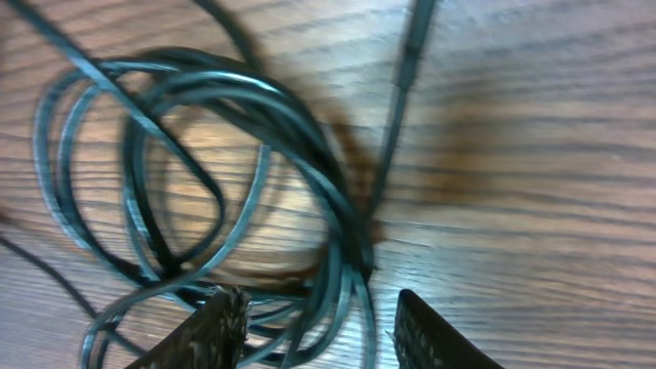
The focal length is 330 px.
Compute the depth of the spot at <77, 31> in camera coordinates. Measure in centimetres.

About 14.0 centimetres.

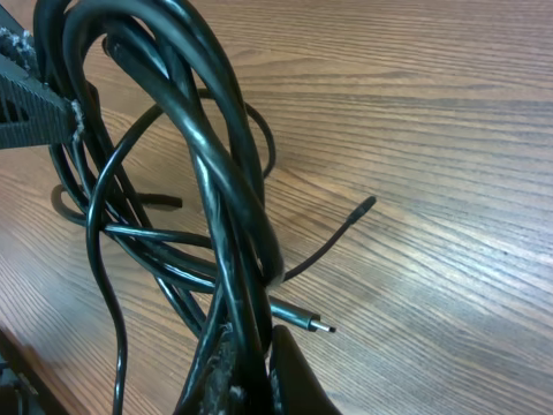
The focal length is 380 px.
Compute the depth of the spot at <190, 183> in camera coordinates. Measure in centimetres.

About 43.4 centimetres.

